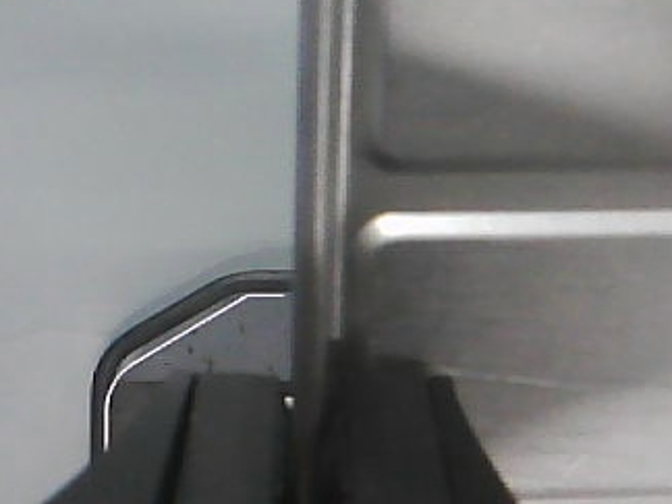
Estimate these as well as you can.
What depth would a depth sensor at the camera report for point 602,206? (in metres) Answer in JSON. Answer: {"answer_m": 0.138}
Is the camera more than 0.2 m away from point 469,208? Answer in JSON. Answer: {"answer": false}
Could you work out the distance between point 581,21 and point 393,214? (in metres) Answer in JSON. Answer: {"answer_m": 0.032}
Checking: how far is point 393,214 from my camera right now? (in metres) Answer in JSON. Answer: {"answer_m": 0.128}
